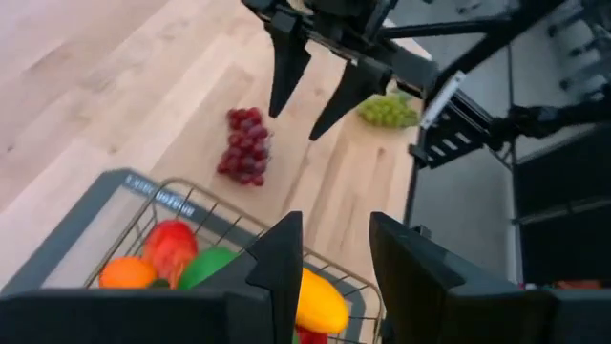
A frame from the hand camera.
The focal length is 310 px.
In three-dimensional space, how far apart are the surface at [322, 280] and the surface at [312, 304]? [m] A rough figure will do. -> 0.03
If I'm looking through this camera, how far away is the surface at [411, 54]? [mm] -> 226
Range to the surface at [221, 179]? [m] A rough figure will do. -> 0.45
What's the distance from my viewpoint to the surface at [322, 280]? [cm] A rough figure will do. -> 35
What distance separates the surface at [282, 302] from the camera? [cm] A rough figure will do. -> 7
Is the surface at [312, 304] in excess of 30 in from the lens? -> No.
